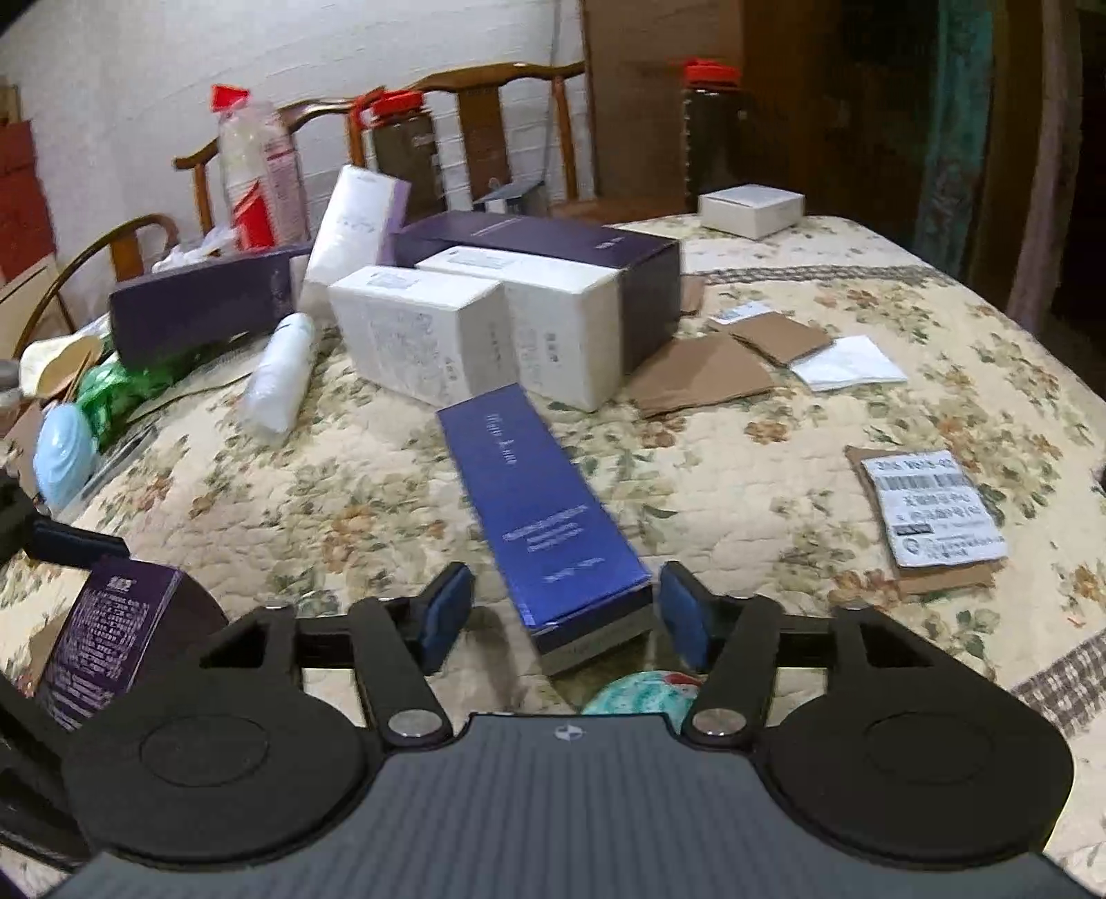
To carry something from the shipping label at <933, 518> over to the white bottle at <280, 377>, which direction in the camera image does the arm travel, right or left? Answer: Left
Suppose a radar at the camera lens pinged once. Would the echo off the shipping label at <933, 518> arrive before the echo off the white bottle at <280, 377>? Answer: Yes
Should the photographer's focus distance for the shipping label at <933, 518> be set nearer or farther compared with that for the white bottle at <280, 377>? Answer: Nearer
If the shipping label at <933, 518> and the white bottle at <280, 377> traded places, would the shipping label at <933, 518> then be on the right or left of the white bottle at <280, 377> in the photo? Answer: Left
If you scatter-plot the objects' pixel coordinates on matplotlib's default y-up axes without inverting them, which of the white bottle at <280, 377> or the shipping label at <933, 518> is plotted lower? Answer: The white bottle
